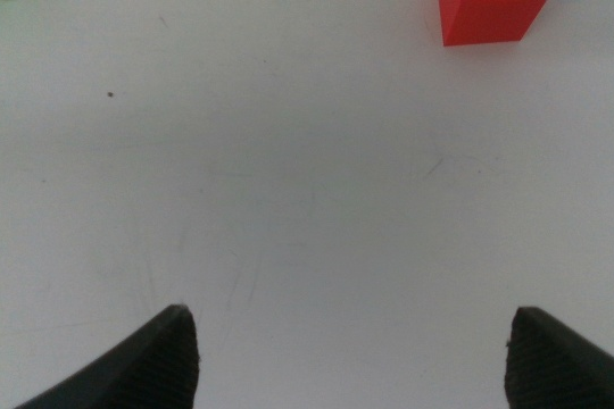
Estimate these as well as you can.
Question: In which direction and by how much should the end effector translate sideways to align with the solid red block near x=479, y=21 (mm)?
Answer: right 82 mm

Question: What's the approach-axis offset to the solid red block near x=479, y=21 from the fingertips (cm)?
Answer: 22.0 cm

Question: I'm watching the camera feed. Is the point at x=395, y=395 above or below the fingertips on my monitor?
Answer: below

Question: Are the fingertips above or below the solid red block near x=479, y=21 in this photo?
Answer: below

